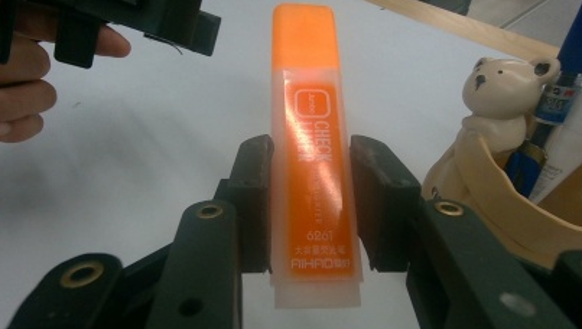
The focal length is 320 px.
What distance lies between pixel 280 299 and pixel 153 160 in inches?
7.28

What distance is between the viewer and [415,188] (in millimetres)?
73

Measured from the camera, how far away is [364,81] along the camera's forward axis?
0.968 feet

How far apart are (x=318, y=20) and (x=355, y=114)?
161 millimetres

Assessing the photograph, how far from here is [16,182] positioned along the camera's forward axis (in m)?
0.220

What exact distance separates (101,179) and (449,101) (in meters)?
0.284

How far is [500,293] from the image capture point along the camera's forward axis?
0.049 m

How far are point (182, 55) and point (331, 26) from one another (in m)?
0.270

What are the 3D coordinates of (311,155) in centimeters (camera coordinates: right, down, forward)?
(0.6, -0.3, 8.9)

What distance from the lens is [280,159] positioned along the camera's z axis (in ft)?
0.293

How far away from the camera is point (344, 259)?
0.270 feet

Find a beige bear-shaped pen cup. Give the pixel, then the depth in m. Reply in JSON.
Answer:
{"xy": [500, 201], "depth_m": 0.119}

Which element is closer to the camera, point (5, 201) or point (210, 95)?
point (5, 201)

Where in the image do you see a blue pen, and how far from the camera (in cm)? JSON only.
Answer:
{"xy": [576, 41], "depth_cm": 11.2}

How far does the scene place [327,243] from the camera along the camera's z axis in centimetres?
8.3

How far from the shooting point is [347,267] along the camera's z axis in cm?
8.2

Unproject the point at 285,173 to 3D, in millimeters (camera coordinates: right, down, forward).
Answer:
(-2, 3, 88)

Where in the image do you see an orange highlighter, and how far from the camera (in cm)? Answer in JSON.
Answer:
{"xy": [309, 127], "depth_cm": 9.2}

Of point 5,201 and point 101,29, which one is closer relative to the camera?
point 101,29

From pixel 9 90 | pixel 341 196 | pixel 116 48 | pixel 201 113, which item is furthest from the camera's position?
pixel 201 113
